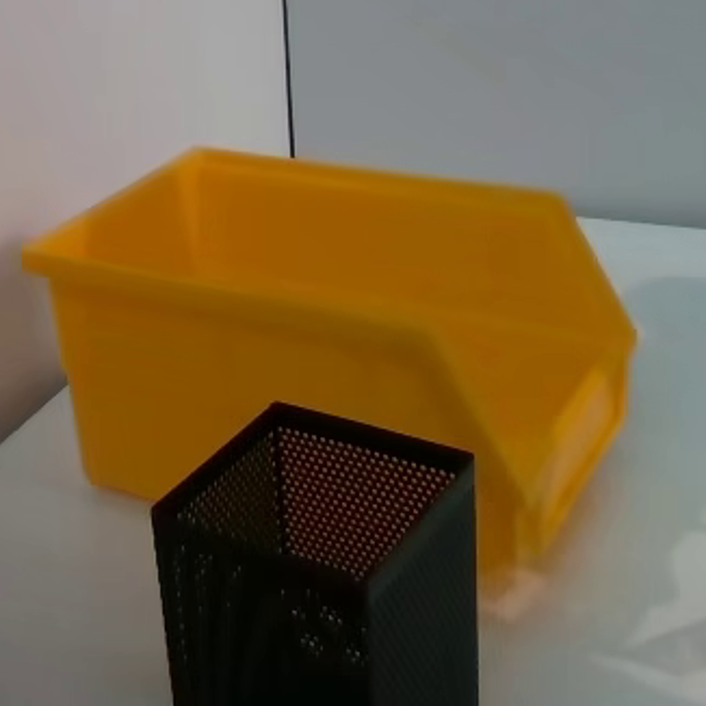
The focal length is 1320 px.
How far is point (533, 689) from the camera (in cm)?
45.6
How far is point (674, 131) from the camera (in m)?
0.804
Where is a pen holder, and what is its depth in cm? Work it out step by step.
Location: (308, 523)
Edges: (161, 583), (475, 583)
Size in pixels = 475 − 161 = 314 px
True size ≈ 9.4 cm
Depth = focal length × true size ÷ size in pixels = 1320 × 9.4 ÷ 314 = 39.5 cm
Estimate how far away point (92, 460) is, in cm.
57.6
